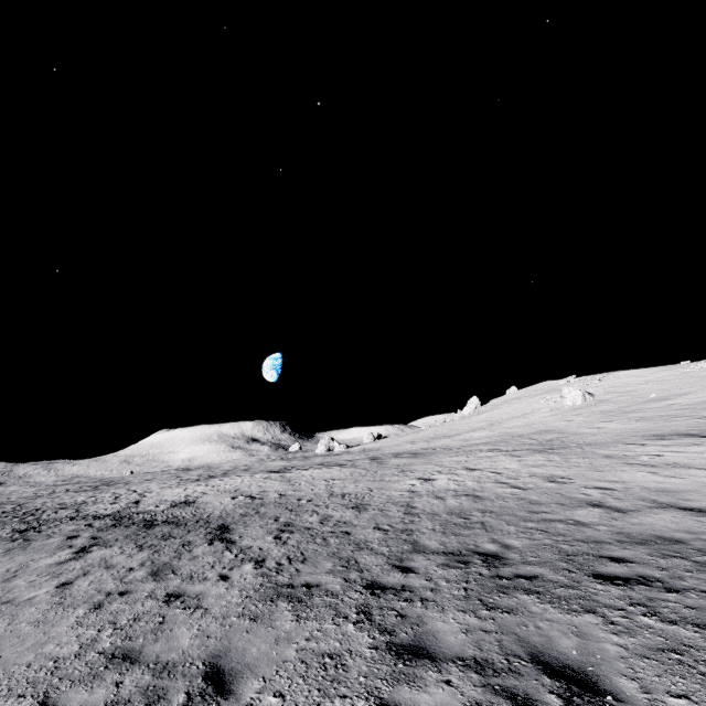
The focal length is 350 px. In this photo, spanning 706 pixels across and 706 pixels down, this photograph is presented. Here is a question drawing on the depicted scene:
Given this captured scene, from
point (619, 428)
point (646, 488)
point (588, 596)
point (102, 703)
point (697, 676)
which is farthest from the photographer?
point (619, 428)

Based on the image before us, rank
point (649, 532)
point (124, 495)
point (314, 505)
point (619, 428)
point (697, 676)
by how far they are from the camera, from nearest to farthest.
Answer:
point (697, 676)
point (649, 532)
point (314, 505)
point (619, 428)
point (124, 495)

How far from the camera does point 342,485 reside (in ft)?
67.9

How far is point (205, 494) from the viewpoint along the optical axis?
2398 cm

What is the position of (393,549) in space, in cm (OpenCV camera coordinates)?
(101, 493, 884)

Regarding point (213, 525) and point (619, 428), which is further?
point (619, 428)

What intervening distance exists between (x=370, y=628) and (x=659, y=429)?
2649 centimetres

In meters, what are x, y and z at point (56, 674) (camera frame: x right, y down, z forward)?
(-4.05, 4.40, 4.83)

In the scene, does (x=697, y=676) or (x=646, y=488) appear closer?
(x=697, y=676)

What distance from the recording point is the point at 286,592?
22.4 ft

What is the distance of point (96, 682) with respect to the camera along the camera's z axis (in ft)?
15.0

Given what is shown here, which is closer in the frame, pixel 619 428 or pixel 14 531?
pixel 14 531

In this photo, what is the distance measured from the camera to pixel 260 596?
6.79 m

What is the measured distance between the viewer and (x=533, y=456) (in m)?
21.6

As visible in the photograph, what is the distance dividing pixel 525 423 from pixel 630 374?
68.0 ft

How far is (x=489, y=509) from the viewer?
1198 centimetres

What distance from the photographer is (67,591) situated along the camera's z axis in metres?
8.02

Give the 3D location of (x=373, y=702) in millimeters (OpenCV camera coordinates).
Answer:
(219, 3742, 3783)

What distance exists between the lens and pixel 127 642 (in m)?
5.51

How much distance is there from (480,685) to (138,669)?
4.44 meters

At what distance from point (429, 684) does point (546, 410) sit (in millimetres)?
47328

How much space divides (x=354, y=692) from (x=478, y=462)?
20.3 meters

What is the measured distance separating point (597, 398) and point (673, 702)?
47235mm
